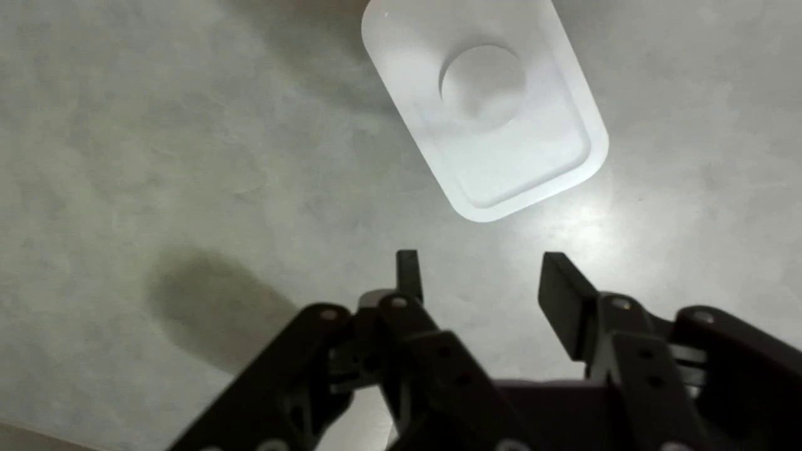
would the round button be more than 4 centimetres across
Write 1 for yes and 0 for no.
1

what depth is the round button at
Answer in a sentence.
In camera coordinates, the round button has a depth of 30.4 centimetres.

